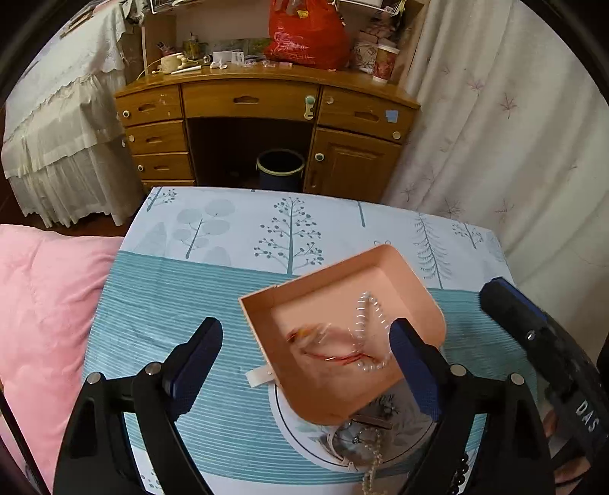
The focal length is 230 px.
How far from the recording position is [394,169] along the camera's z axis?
0.858m

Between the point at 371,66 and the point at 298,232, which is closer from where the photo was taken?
the point at 298,232

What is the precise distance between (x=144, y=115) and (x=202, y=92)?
0.283 metres

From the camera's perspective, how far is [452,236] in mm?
343

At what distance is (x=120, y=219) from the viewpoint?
948mm

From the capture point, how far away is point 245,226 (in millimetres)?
299

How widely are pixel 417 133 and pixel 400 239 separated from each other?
0.594 meters

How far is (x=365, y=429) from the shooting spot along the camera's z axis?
18.0 cm

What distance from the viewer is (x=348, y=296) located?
0.850 feet

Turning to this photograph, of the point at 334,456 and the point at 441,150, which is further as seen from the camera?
the point at 441,150

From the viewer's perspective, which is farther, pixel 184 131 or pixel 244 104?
pixel 184 131

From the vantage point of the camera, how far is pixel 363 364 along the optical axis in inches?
8.56

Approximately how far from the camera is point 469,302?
0.275 m

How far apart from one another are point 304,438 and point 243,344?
111 millimetres

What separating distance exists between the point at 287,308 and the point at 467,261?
0.984 feet

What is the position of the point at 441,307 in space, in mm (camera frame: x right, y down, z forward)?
(182, 65, 266)

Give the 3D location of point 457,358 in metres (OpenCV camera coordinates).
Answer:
(0.194, 0.125, 0.228)

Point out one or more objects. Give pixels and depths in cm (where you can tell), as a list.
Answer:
- curtain [495, 133]
- dark bin [281, 170]
- wooden desk [262, 125]: 107.7 cm
- red cord bracelet [331, 356]
- pink quilt [42, 304]
- white pearl bracelet [364, 312]
